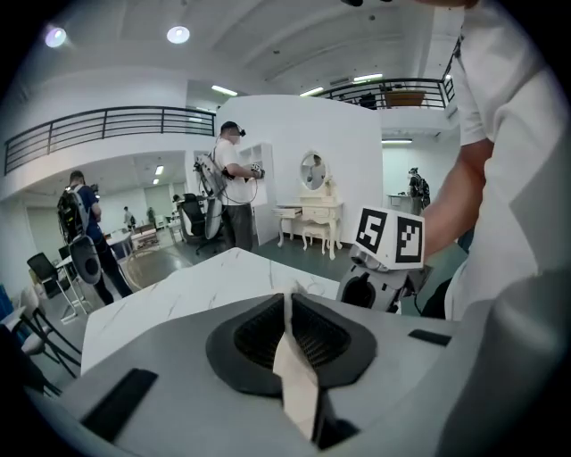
Is it more than 0.8 m from the camera to the surface at (244, 203)?

Yes.

Is it more than 2 m from the camera to the surface at (283, 228)?

Yes.

Is it more than 0.7 m from the camera to the surface at (364, 138)?

Yes.

Is it more than 4 m from the camera to the surface at (260, 120)?

No.

Is it more than 1.5 m from the camera to the surface at (189, 161)?

Yes.

Is it more than 4 m from the camera to the surface at (320, 219)?

No.

